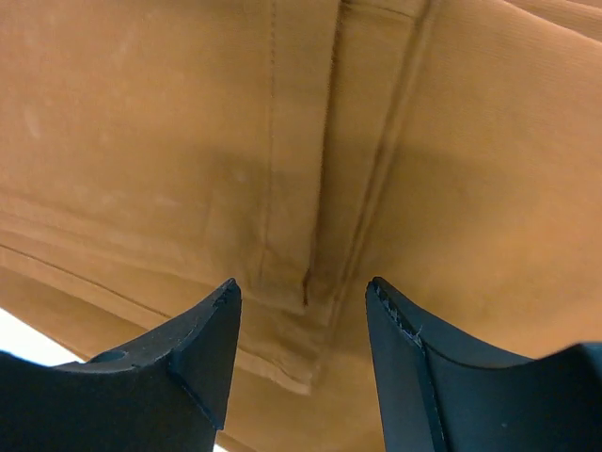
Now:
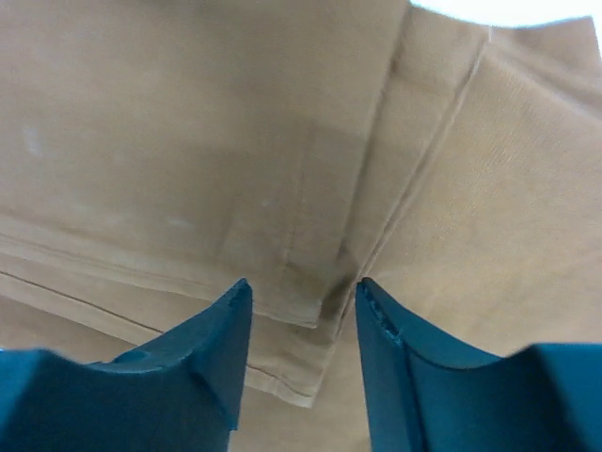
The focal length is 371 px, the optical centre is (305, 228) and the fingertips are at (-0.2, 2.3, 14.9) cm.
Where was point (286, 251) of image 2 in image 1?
[264, 230]
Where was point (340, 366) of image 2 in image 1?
[339, 353]
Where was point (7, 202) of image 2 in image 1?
[20, 186]
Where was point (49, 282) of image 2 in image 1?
[65, 263]
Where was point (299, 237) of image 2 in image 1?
[274, 215]
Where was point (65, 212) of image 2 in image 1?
[69, 194]
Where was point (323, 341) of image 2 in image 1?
[315, 326]
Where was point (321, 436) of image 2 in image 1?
[323, 425]
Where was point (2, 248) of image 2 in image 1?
[24, 231]
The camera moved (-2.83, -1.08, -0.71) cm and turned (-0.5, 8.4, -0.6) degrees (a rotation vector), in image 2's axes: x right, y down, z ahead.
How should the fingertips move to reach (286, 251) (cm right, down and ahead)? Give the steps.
In image 1: (264, 230)
Lens distortion: small
Without the rotation = (264, 230) rotated by (0.5, -8.4, 0.6) degrees = (208, 226)
Parallax in x = 208 - 286 = -78 px
Pixels from centre = 208 - 305 = -97 px
Depth = (focal length * move right - pixels from centre * move ahead) / parallax = (371 * (-2.83) - (-97) * (-0.71)) / (-78) = (-1049.93 - 68.87) / (-78) = -1118.8 / (-78) = 14.3 cm
Right of the camera = (x - centre x) * depth / focal length = (286 - 305) * 14.3 / 371 = -0.7 cm
Down from the camera = (y - centre y) * depth / focal length = (251 - 228) * 14.3 / 371 = 0.9 cm
Offset = (right, down, depth) - fingertips = (-0.7, 0.9, 14.3) - (-0.2, 2.3, 14.9) = (-0.5, -1.4, -0.6) cm
Would closing now pinch that exact spot? maybe
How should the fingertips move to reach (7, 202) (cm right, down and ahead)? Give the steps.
In image 1: (20, 186)
Lens distortion: small
Without the rotation = (20, 186) rotated by (0.5, -8.4, 0.6) degrees = (-78, 173)
Parallax in x = -78 - 7 = -85 px
Pixels from centre = -78 - 305 = -383 px
Depth = (focal length * move right - pixels from centre * move ahead) / parallax = (371 * (-2.83) - (-383) * (-0.71)) / (-85) = (-1049.93 - 271.93) / (-85) = -1321.86 / (-85) = 15.6 cm
Right of the camera ~ -12.8 cm
Down from the camera ~ -1.1 cm
Offset = (right, down, depth) - fingertips = (-12.8, -1.1, 15.6) - (-0.2, 2.3, 14.9) = (-12.6, -3.4, 0.7) cm
Would closing now pinch that exact spot? no
